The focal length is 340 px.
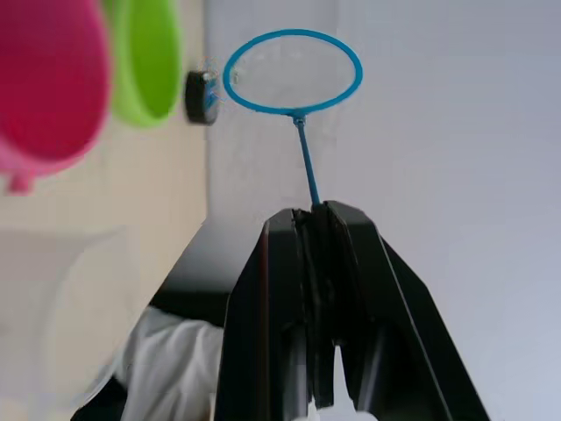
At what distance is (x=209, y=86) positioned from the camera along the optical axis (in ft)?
1.909

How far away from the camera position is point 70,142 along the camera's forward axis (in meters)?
0.213

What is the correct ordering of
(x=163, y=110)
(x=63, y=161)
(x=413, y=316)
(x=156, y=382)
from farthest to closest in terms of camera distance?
(x=156, y=382) > (x=163, y=110) > (x=63, y=161) > (x=413, y=316)

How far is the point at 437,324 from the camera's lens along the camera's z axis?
6.0 cm

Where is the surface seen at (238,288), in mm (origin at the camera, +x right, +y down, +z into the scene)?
(-8, 15, 65)

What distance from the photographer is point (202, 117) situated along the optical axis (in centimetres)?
59.2

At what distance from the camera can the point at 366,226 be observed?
0.072 meters

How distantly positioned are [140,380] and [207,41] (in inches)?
27.03

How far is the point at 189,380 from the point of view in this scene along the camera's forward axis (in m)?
0.726

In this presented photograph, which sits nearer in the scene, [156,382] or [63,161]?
[63,161]

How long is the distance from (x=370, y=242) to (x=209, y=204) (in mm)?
789

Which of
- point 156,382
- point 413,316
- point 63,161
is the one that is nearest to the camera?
point 413,316

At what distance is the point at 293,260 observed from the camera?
0.066 m

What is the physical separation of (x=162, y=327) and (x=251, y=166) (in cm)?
42.2

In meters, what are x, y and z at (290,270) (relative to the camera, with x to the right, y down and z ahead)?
(0.002, 0.012, 0.064)

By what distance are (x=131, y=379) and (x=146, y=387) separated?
37 mm

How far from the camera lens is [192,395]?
0.711 metres

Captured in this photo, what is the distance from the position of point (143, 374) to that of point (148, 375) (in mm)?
12

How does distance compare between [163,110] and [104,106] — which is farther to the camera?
[163,110]

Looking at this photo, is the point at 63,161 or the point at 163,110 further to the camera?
the point at 163,110

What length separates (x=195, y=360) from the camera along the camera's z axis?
2.457ft

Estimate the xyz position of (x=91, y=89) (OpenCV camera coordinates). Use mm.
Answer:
(-128, -80, 230)
